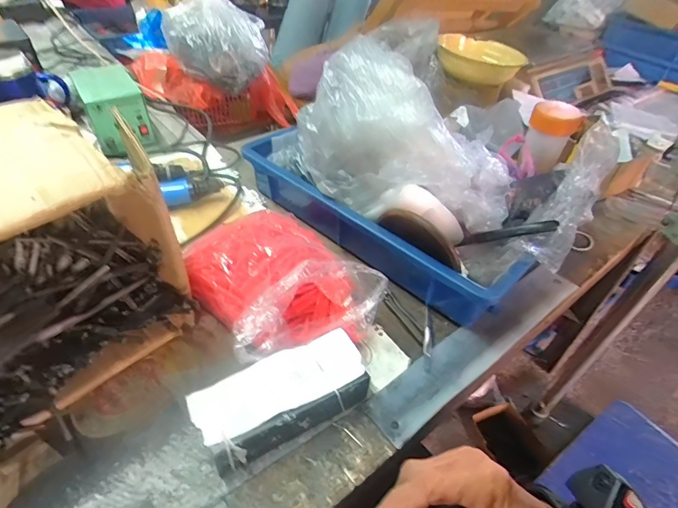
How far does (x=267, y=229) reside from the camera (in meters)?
0.444

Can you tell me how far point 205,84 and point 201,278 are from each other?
621 millimetres

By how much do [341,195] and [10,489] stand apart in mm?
428

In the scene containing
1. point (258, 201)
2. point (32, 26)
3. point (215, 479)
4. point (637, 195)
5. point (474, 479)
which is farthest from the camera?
point (32, 26)

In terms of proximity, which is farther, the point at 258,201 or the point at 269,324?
the point at 258,201

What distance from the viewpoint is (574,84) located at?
100.8 cm

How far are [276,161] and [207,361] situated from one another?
32.7cm

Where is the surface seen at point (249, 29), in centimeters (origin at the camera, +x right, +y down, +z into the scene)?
(-20.0, -50.1, 90.2)

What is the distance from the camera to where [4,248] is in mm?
360

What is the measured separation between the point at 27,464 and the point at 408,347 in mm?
370

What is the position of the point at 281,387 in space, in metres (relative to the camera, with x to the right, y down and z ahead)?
(-0.052, 0.121, 0.366)

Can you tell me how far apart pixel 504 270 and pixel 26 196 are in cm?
42.8

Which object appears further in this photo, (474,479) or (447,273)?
(447,273)

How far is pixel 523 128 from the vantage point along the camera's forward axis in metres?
0.729

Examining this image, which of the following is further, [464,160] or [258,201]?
[258,201]

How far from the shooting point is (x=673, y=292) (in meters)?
1.401

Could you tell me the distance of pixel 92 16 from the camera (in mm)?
1594

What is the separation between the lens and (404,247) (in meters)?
0.460

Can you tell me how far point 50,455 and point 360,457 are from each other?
0.273 m

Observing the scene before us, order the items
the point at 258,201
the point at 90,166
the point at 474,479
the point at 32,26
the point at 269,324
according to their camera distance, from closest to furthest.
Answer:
the point at 474,479, the point at 90,166, the point at 269,324, the point at 258,201, the point at 32,26

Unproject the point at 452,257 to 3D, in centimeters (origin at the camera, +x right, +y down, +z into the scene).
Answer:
(11.9, 0.4, 42.3)

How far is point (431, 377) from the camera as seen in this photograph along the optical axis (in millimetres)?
420

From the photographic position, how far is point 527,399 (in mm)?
1092
